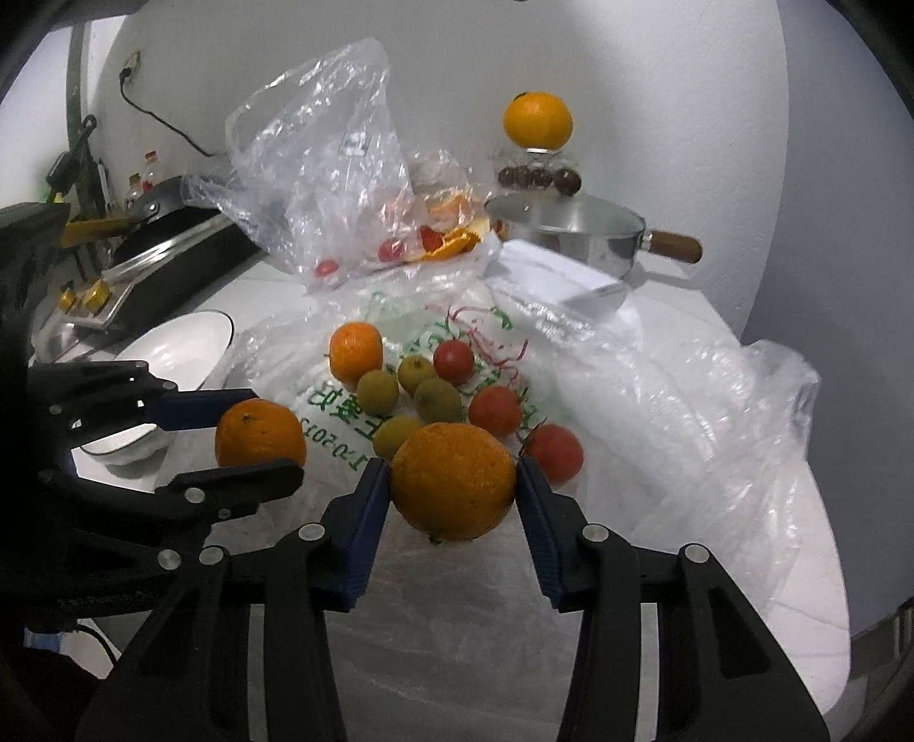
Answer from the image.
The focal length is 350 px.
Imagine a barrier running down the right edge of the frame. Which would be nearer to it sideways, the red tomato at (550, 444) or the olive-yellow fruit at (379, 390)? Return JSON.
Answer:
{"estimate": "the red tomato"}
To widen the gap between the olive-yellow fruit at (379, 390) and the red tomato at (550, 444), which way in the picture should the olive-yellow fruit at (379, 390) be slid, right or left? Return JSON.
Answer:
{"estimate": "left"}
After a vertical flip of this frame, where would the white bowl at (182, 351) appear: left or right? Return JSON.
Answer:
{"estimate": "left"}
